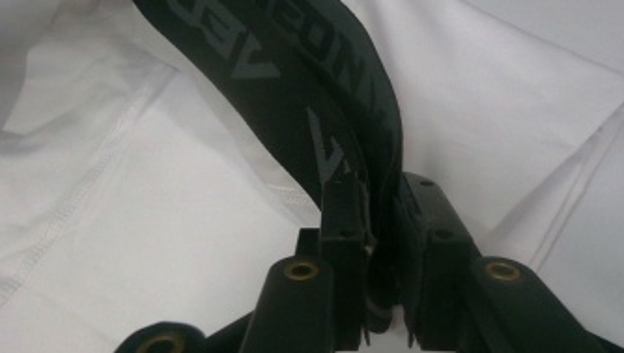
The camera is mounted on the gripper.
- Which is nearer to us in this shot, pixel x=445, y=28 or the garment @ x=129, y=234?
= garment @ x=129, y=234
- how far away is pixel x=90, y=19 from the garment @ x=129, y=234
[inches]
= 5.2
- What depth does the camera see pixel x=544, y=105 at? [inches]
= 6.2
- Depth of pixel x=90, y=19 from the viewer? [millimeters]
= 222
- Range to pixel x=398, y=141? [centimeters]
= 10.7
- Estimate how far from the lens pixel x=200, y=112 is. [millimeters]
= 181
